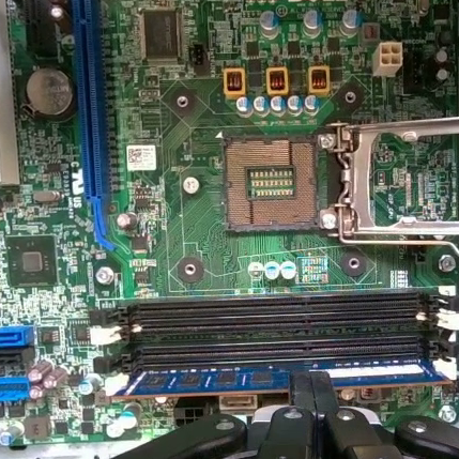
Prompt: Width across the bare CPU socket, please. (Unit: millimetres) No need to be exact. Just the number.
Response: 40

Prompt: What's the 3D distance the ram located at (214, 380) to the bare CPU socket located at (273, 183)? (Unit: millimetres) No need to be exact. Just the number.
Response: 90

Prompt: Need depth of the bare CPU socket from the camera. (Unit: millimetres) No need to be exact. Just the number.
Response: 191

